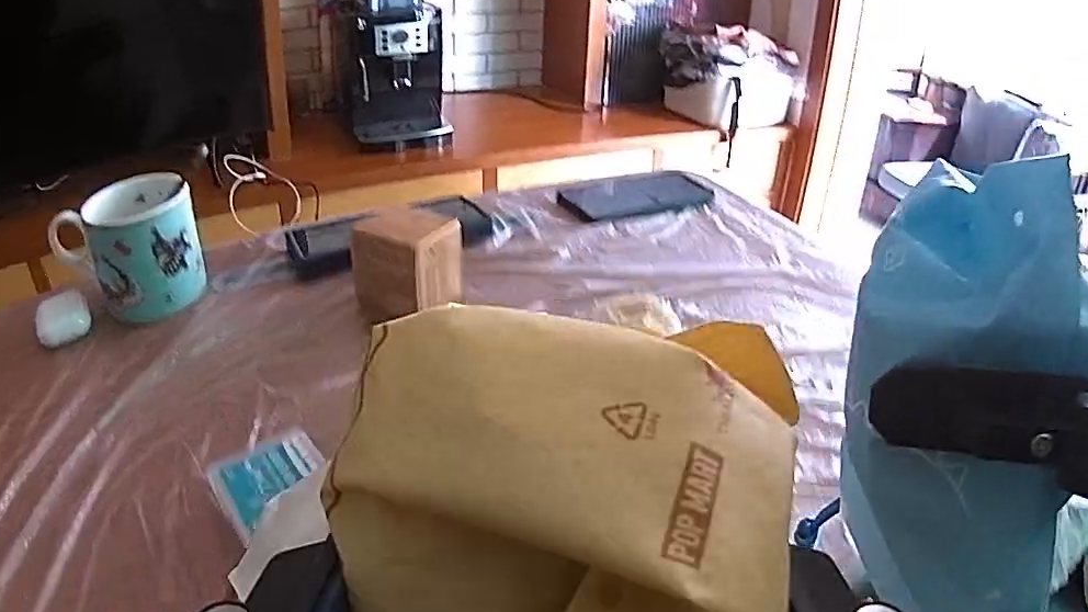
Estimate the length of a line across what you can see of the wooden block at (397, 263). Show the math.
Physical size ≈ 7.6 cm
Opposite edges: (351, 271), (462, 252)
Apparent size = √((462 - 351)² + (271 - 252)²) = 113 px
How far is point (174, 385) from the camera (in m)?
0.366
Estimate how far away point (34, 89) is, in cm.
109.2
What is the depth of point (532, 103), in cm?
185.7
